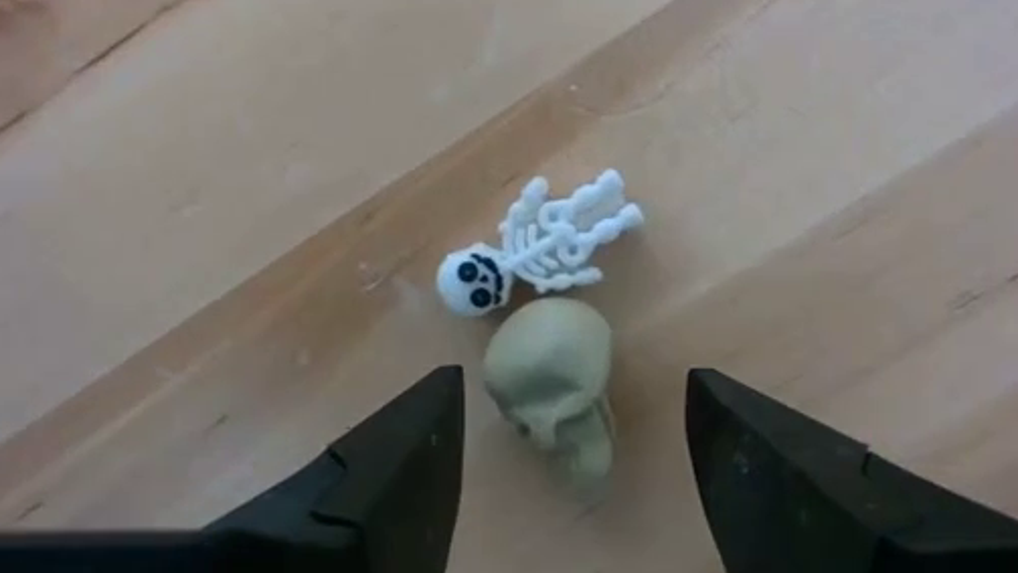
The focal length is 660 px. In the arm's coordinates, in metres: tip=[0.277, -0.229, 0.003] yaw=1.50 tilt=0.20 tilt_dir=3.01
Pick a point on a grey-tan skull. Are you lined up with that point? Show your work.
Grey-tan skull: at (553, 381)
Going straight down, the gripper lands at: (578, 395)
Offset right in the picture ≈ -0.004 m
Offset up in the picture ≈ 0.005 m
Picture right, in the arm's axes = (cos(yaw), sin(yaw)) = (cos(1.50), sin(1.50)) = (0.071, 0.997)
Picture up, in the arm's axes = (-sin(yaw), cos(yaw)) = (-0.997, 0.071)
Move = offset right × picture right + offset up × picture up = -0.004 × (0.071, 0.997) + 0.005 × (-0.997, 0.071) = (-0.005, -0.004) m
New position = tip + move = (0.277, -0.229) + (-0.005, -0.004) = (0.272, -0.233) m
Distance to move = √((-0.005)² + (-0.004)²) = 0.006 m
Lined up (within 0.02 m)? 0.006 < 0.02, so yes
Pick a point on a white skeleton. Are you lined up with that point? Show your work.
White skeleton: at (549, 241)
Going straight down, the gripper lands at: (578, 395)
Offset right in the picture ≈ -0.005 m
Offset up in the picture ≈ 0.026 m
Picture right, in the arm's axes = (cos(yaw), sin(yaw)) = (cos(1.50), sin(1.50)) = (0.071, 0.997)
Picture up, in the arm's axes = (-sin(yaw), cos(yaw)) = (-0.997, 0.071)
Move = offset right × picture right + offset up × picture up = -0.005 × (0.071, 0.997) + 0.026 × (-0.997, 0.071) = (-0.026, -0.003) m
New position = tip + move = (0.277, -0.229) + (-0.026, -0.003) = (0.251, -0.232) m
Distance to move = √((-0.026)² + (-0.003)²) = 0.026 m
Lined up (within 0.02 m)? 0.026 ≥ 0.02, so no
